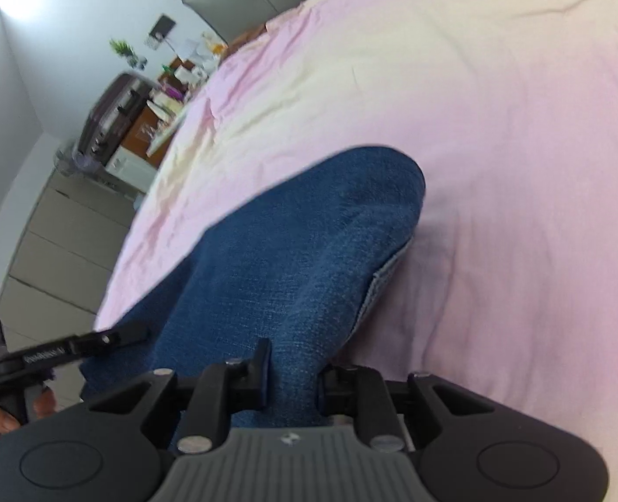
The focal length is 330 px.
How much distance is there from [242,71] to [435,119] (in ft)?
1.77

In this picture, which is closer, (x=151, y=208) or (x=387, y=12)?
(x=387, y=12)

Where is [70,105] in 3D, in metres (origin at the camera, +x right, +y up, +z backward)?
(-1.694, 1.092, -1.714)

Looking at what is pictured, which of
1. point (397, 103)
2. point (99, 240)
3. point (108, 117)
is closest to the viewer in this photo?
point (397, 103)

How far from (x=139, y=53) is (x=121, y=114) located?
347mm

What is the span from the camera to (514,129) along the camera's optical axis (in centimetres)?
19.0

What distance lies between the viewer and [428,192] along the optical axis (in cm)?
22.3

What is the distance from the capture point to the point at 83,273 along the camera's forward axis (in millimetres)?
2365

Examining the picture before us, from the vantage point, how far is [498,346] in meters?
0.15

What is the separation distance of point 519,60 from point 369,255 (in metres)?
0.24

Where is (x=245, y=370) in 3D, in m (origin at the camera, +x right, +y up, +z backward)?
(-0.020, -0.038, -0.097)

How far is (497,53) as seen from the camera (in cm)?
22.0

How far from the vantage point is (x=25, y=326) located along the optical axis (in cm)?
195.1

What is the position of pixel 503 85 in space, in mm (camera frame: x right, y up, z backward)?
(160, 138, -207)

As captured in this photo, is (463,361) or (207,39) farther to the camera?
(207,39)

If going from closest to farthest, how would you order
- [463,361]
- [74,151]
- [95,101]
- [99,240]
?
1. [463,361]
2. [95,101]
3. [74,151]
4. [99,240]

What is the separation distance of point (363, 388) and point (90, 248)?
3.03 metres

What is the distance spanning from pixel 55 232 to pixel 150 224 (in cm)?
243.7

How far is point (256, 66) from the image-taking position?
608 millimetres

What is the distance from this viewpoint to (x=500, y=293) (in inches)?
6.36

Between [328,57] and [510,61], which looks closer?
[510,61]

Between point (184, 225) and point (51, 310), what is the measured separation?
265.3 cm

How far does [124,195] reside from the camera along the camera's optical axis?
2.54 m
